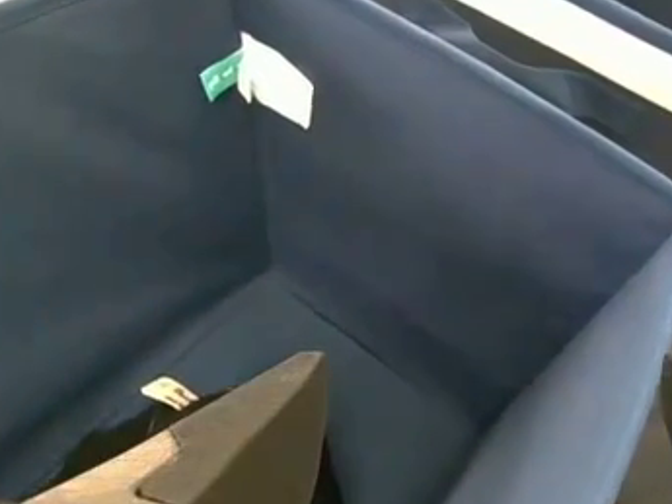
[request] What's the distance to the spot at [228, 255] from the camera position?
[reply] ~0.446 m.
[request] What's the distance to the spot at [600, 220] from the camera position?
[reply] ~0.252 m.
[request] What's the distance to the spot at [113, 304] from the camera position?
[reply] ~0.394 m.
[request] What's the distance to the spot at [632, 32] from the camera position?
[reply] ~0.290 m.
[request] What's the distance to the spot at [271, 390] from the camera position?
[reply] ~0.090 m.
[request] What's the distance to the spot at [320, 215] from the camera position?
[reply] ~0.398 m.
